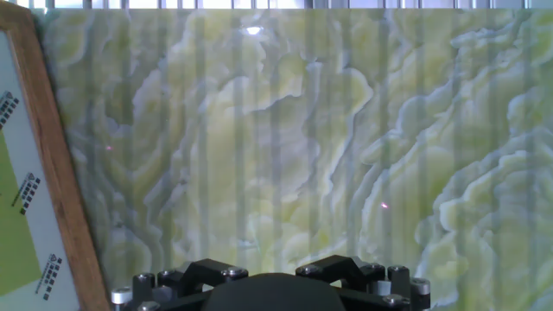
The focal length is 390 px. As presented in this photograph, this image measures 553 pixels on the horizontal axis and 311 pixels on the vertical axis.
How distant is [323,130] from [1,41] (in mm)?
333

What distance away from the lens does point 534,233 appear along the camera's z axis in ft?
1.409

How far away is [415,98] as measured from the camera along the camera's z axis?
0.428 metres

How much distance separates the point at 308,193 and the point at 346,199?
0.138 ft

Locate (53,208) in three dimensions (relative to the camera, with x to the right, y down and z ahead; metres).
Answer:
(-0.224, 0.056, 0.389)

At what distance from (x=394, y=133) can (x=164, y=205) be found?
0.859ft

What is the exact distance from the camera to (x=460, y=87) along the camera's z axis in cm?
42.9

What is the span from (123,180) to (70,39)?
0.163m

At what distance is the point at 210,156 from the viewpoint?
42.4 cm

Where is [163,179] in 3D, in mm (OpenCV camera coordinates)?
(-125, 30, 423)

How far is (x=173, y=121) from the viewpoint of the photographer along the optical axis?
0.423 meters

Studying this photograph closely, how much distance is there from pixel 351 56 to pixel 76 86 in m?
0.298

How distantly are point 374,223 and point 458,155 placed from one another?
0.118 m

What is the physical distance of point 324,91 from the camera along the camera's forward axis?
42.6cm

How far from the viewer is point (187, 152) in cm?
42.3

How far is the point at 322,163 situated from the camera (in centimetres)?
42.6

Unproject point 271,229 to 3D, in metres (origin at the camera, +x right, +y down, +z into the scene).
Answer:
(-0.008, 0.084, 0.425)

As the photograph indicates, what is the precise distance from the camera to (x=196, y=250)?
1.389 ft
